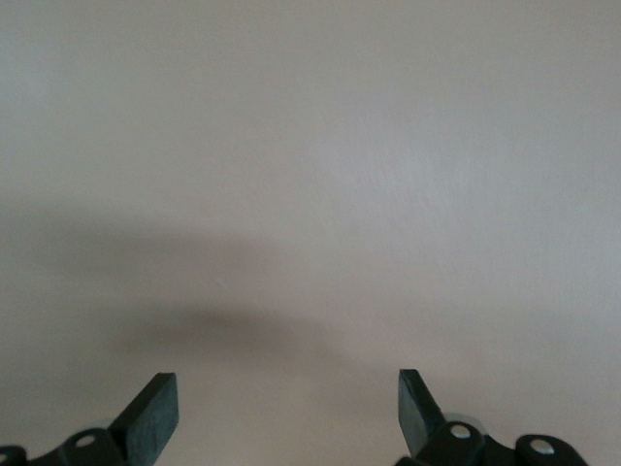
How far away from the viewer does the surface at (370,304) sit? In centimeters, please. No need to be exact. It's about 29 cm away.
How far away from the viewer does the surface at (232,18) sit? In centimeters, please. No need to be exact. It's about 26 cm away.
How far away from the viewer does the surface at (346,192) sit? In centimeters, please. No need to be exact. It's about 28 cm away.
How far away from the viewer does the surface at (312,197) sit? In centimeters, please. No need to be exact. It's about 28 cm away.
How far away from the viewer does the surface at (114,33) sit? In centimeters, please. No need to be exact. It's about 25 cm away.
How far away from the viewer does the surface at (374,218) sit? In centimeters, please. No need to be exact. It's about 29 cm away.
